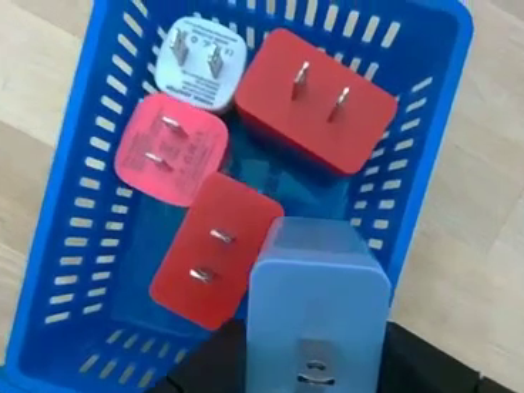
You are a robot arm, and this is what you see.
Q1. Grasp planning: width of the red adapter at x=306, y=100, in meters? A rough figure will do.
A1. That'd be about 0.03 m.

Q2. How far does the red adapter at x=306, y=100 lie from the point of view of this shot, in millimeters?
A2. 139 mm or so.

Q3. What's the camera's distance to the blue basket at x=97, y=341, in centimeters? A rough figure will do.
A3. Roughly 18 cm from the viewpoint.

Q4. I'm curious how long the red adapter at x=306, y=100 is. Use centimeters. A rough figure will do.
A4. 5 cm.

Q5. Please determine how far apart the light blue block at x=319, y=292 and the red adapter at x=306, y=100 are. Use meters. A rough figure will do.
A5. Close to 0.08 m.

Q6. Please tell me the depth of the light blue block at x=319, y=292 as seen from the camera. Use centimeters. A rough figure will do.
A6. Roughly 9 cm from the viewpoint.

